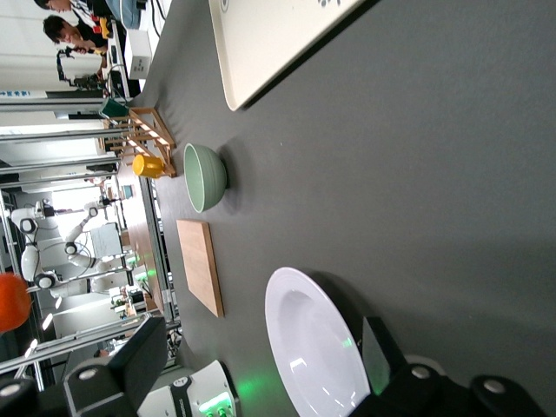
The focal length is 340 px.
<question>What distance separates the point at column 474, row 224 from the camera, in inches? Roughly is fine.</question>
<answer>Estimated at 9 in.</answer>
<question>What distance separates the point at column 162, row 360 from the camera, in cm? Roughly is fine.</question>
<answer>It's about 15 cm away.</answer>
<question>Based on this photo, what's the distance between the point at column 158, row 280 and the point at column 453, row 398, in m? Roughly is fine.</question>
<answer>Looks like 2.21 m.</answer>
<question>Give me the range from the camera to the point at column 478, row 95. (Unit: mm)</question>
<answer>About 211 mm.</answer>
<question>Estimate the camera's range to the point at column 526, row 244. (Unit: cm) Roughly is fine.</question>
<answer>Estimated at 20 cm.</answer>
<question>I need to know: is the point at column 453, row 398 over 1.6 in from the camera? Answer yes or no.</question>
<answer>Yes.</answer>
